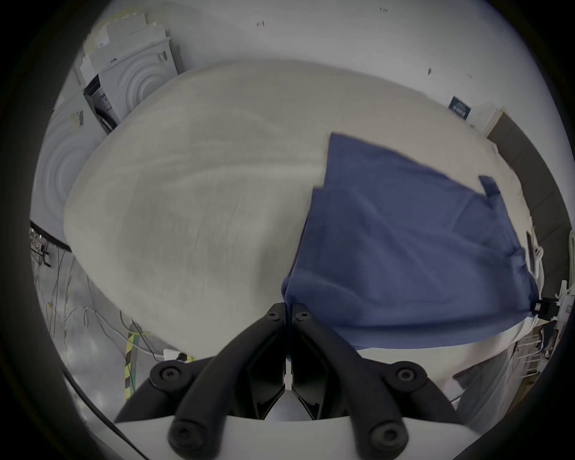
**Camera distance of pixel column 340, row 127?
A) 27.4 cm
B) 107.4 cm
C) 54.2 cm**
A)

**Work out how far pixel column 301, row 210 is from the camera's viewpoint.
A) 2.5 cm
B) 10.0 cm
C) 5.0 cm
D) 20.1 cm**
D)

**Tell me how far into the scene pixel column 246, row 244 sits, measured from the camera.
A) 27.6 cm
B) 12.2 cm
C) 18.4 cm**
C)

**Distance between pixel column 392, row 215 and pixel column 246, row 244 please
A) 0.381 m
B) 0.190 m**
B)

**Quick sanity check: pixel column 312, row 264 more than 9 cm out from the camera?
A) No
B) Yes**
B)

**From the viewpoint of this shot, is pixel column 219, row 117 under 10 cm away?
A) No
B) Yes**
A)

